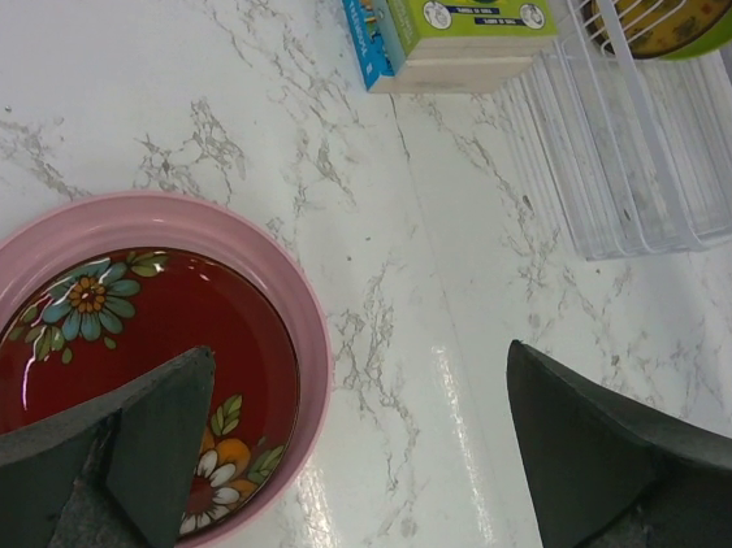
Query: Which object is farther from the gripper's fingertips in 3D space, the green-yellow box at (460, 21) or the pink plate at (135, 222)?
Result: green-yellow box
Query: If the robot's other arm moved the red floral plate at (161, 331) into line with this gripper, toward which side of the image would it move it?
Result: right
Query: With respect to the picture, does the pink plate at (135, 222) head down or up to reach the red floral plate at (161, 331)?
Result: down
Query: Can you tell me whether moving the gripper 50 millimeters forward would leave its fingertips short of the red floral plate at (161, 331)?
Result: Yes
